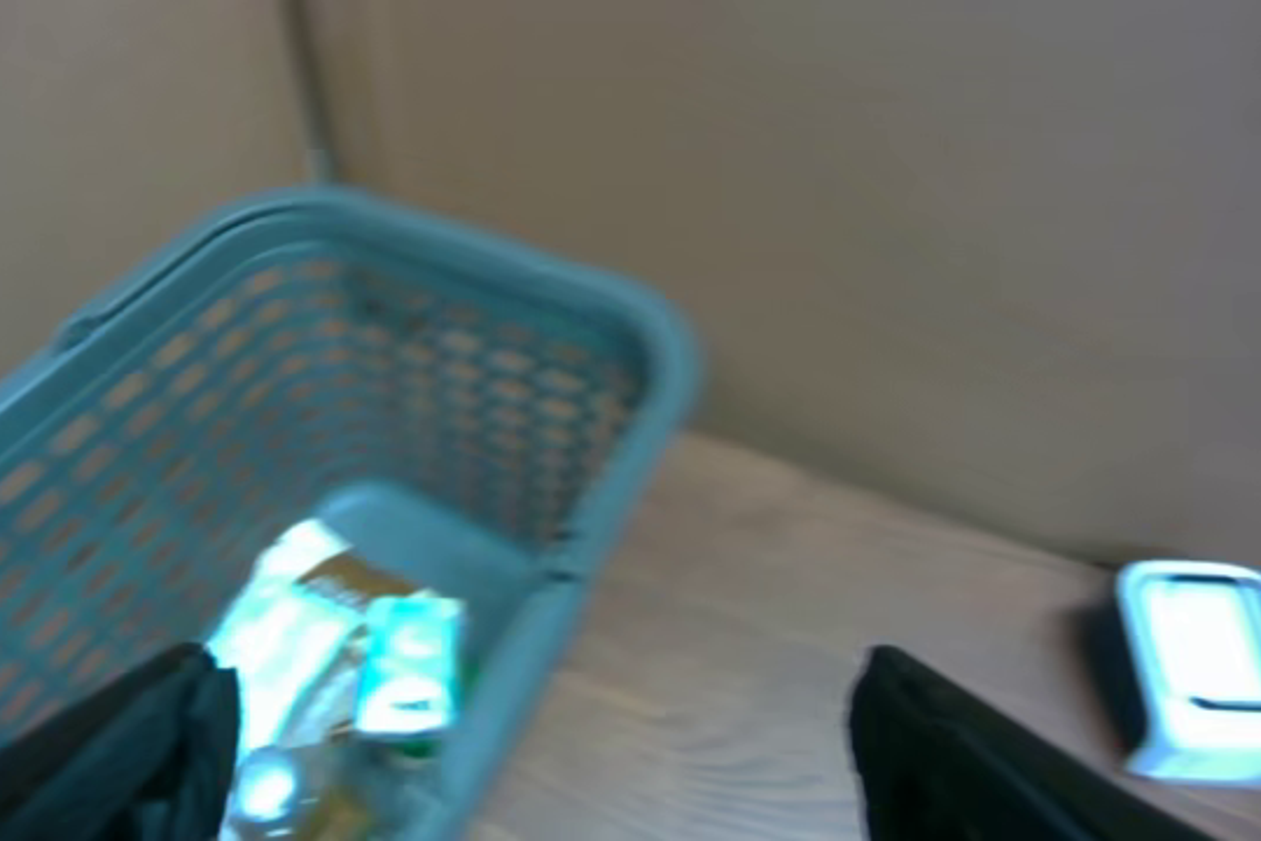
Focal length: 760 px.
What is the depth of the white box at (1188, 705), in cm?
49.0
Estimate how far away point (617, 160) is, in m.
0.583
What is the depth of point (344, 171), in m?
0.744
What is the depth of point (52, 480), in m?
0.391
